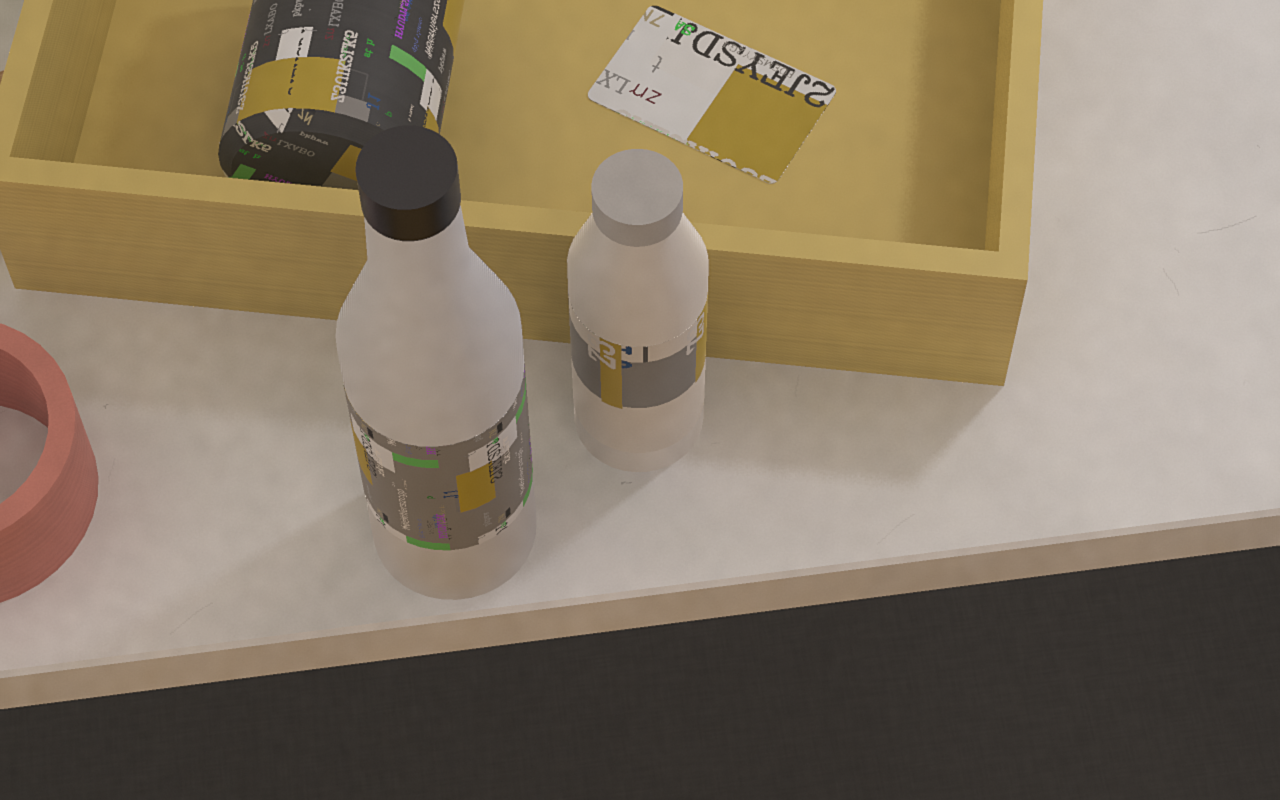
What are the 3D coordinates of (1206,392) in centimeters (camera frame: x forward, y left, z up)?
(103.8, -21.3, 0.3)

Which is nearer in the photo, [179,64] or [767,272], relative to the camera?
[767,272]

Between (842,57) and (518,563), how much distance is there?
0.260 metres

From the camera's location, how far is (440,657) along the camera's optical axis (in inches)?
79.34

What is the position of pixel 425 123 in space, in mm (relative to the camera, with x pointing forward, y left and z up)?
(1030, 80, 103)

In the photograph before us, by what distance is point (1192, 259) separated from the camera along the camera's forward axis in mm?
1068

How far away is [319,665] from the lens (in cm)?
101.2

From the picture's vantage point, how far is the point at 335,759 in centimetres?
197.6

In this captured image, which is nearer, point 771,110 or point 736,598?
point 736,598

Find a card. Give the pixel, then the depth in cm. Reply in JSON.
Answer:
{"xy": [712, 94], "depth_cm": 110.2}

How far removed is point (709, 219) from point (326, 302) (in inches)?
5.99

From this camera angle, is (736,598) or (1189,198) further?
(1189,198)

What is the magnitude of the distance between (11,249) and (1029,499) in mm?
391

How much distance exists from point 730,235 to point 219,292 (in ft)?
0.664

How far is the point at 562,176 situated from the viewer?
108.4 centimetres

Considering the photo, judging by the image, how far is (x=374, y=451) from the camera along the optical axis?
36.02 inches

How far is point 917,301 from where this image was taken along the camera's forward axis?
99.5 cm

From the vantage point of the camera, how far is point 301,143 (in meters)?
1.012
